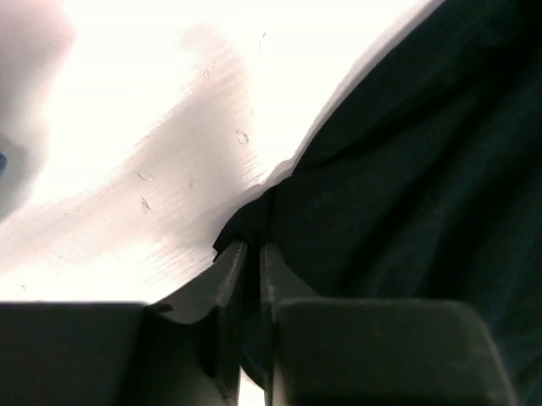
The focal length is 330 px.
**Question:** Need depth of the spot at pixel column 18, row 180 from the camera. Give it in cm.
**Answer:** Roughly 12.8 cm.

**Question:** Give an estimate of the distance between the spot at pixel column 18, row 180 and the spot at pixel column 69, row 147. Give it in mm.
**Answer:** 25 mm

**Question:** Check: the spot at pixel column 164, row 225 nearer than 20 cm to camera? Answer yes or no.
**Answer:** yes

